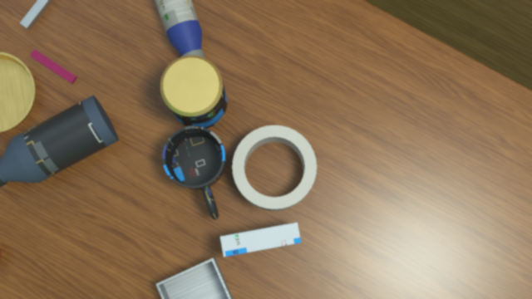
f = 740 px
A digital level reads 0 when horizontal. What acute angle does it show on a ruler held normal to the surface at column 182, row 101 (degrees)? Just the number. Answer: 90
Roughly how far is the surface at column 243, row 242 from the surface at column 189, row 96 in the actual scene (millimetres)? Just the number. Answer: 185
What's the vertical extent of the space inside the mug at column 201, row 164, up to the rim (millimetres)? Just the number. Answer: 57
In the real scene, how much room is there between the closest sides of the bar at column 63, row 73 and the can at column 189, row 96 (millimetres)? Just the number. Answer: 130
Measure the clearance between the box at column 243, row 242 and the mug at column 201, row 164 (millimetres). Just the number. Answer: 23
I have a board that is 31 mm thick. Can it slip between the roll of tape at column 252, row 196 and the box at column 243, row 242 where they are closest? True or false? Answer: False.
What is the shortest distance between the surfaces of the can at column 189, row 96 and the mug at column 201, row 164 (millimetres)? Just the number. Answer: 5
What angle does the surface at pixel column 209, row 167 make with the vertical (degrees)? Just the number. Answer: 90
